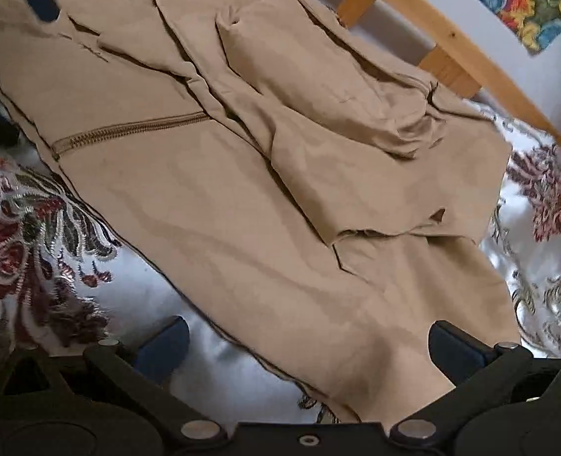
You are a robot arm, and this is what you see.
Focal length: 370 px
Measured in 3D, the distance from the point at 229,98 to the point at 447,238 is 22 cm.
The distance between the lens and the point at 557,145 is 49 cm.
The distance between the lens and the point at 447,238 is 29 cm.
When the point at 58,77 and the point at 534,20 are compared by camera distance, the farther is the point at 534,20.
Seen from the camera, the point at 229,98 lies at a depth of 30 cm.
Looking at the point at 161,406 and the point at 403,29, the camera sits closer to the point at 161,406.
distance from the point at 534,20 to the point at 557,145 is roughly 29 cm
